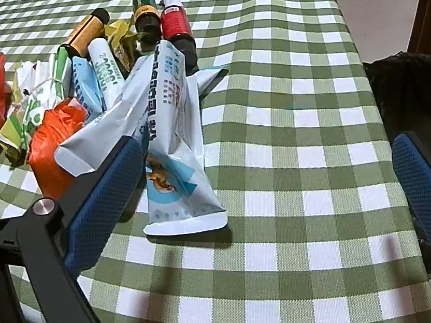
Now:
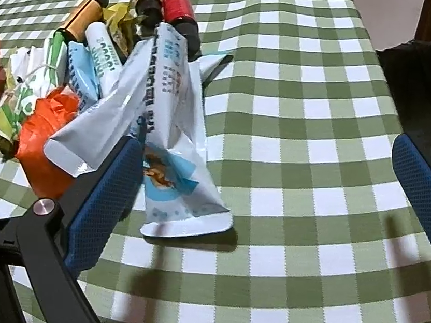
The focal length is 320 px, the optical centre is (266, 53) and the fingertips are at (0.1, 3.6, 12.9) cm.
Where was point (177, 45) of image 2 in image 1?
[176, 60]
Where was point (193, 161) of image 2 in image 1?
[192, 166]
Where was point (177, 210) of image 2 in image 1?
[178, 211]
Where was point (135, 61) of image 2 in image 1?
[137, 76]
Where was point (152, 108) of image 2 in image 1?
[154, 118]
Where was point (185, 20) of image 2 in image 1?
[183, 37]
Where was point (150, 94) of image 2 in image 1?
[152, 106]
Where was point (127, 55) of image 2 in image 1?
[129, 70]
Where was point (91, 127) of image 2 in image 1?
[98, 136]
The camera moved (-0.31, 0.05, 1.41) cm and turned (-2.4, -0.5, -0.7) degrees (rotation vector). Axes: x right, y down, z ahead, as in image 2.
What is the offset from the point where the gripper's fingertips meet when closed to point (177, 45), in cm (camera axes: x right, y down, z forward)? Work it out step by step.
Same point in image 1: (176, 60)
Lens distortion: small
Corrected for the turn = (176, 60) rotated by (2.4, 0.5, 0.7) degrees = (179, 46)
Parallax in x = 179 - 177 = 2 px, too small to triangulate
Estimated depth: about 17.3 cm
Right of the camera = (x - centre x) * depth / focal length = (177 - 266) * 17.3 / 320 = -4.8 cm
Down from the camera = (y - centre y) * depth / focal length = (45 - 53) * 17.3 / 320 = -0.4 cm
From the fingertips = (right, down, depth) - fingertips = (-4.8, -0.4, 17.3) - (0.1, 3.6, 12.9) = (-4.9, -4.0, 4.4) cm
Between the fingers? no
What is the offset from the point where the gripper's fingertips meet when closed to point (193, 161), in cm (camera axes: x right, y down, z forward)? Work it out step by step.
Same point in image 1: (192, 166)
Lens distortion: too large to triangulate
Estimated depth: about 12.5 cm
Right of the camera: about -3.0 cm
Down from the camera: about 4.5 cm
From the fingertips = (right, down, depth) - fingertips = (-3.0, 4.5, 12.5) - (0.1, 3.6, 12.9) = (-3.1, 0.9, -0.4) cm
Between the fingers? maybe
